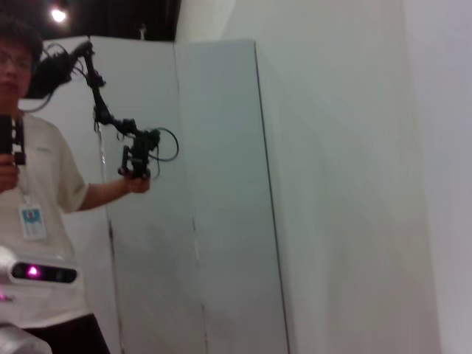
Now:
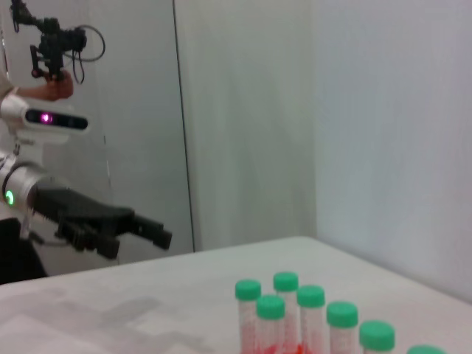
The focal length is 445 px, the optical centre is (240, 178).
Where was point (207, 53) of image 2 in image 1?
[294, 136]
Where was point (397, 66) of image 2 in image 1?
out of view
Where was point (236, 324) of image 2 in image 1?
out of view
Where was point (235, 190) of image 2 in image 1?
[333, 284]
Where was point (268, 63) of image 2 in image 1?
[361, 144]
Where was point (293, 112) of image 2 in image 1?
[397, 198]
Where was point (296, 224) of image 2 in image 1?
[412, 334]
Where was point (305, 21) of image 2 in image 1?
[404, 97]
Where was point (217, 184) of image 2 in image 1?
[311, 275]
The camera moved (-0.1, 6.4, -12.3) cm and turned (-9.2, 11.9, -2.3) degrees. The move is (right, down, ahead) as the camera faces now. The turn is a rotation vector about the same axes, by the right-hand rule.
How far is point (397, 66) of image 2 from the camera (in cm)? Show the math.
Same point in image 1: out of view, so can't triangulate
Depth ≈ 67.8 cm
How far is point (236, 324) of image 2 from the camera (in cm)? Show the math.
Same point in image 1: out of view, so can't triangulate
Depth ≈ 59.4 cm
